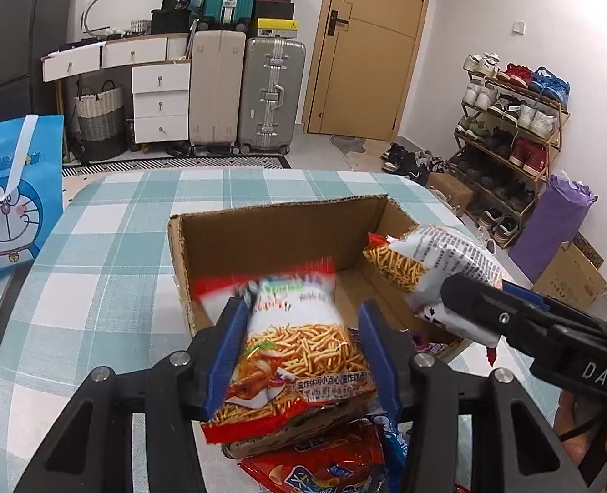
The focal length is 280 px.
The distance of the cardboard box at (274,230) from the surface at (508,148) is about 198 cm.
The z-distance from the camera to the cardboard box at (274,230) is 27 cm.
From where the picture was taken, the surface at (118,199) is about 43 cm away.
